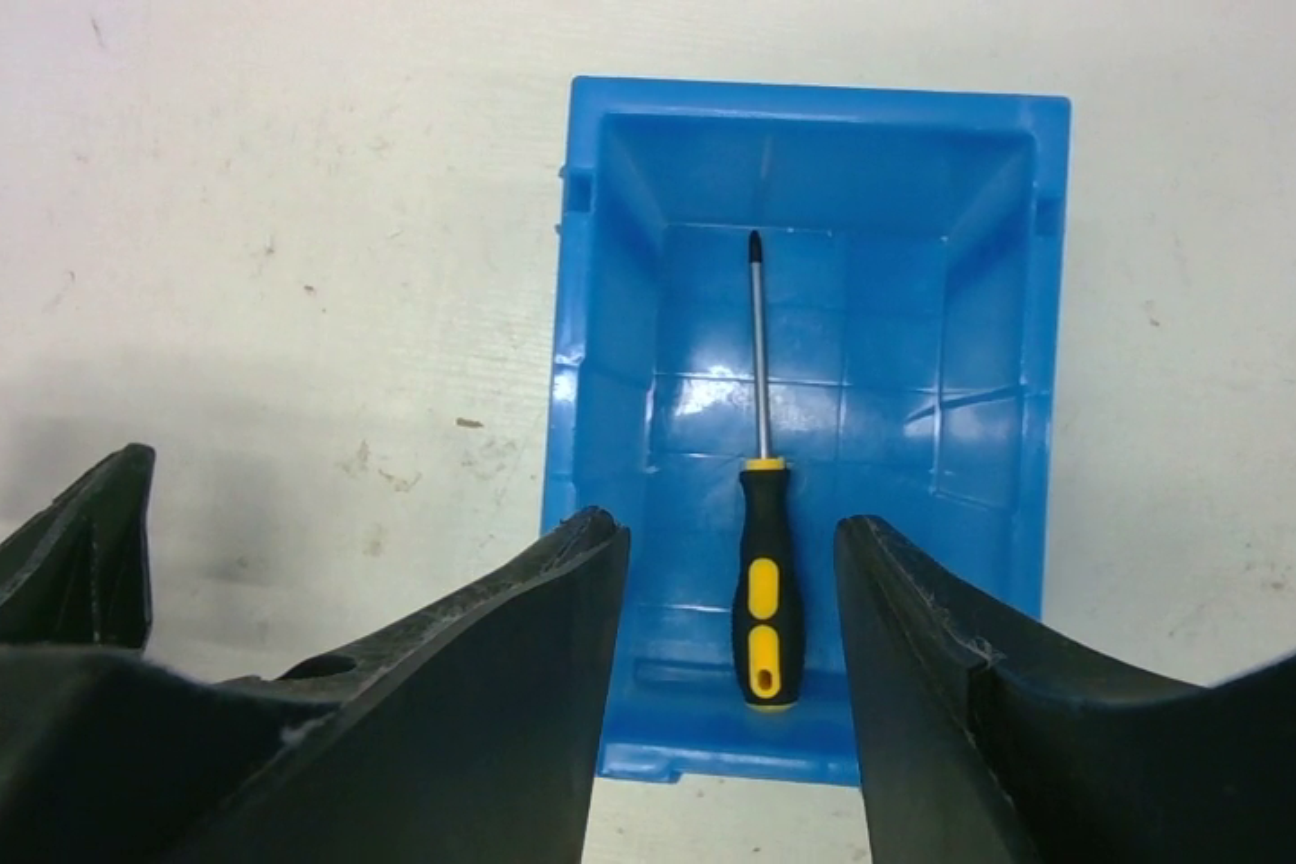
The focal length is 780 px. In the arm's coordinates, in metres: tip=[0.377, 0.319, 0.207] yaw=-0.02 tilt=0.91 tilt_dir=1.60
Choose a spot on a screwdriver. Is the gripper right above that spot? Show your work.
Screwdriver: at (765, 474)
Where the gripper would land: (757, 488)
Error right in the image ≈ 0.004 m
Error up in the image ≈ 0.006 m
Image right, in the arm's axes = (cos(yaw), sin(yaw)) = (cos(-0.02), sin(-0.02)) = (1.000, -0.020)
Image up, in the arm's axes = (-sin(yaw), cos(yaw)) = (0.020, 1.000)
Move = error right * image right + error up * image up = 0.004 * (1.000, -0.020) + 0.006 * (0.020, 1.000) = (0.004, 0.006) m
New position = tip + move = (0.377, 0.319) + (0.004, 0.006) = (0.381, 0.325) m
Length of the move = sqrt(0.004^2 + 0.006^2) = 0.007 m
Lined up (within 0.02 m)? 0.007 < 0.02, so yes
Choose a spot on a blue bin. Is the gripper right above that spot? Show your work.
Blue bin: at (578, 359)
Where the gripper would land: (757, 488)
Error right in the image ≈ -0.051 m
Error up in the image ≈ 0.043 m
Image right, in the arm's axes = (cos(yaw), sin(yaw)) = (cos(-0.02), sin(-0.02)) = (1.000, -0.020)
Image up, in the arm's axes = (-sin(yaw), cos(yaw)) = (0.020, 1.000)
Move = error right * image right + error up * image up = -0.051 * (1.000, -0.020) + 0.043 * (0.020, 1.000) = (-0.050, 0.044) m
New position = tip + move = (0.377, 0.319) + (-0.050, 0.044) = (0.327, 0.363) m
Length of the move = sqrt((-0.050)^2 + 0.044^2) = 0.067 m
Lined up (within 0.02 m)? 0.067 >= 0.02, so no
